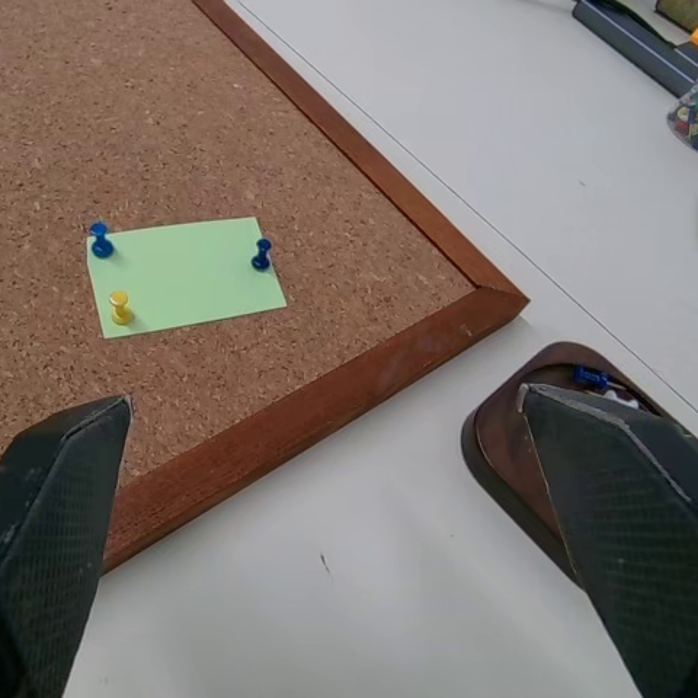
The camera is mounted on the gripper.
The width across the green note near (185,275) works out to 0.07 m.
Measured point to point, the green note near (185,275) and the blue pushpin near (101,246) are 0.04 m apart.
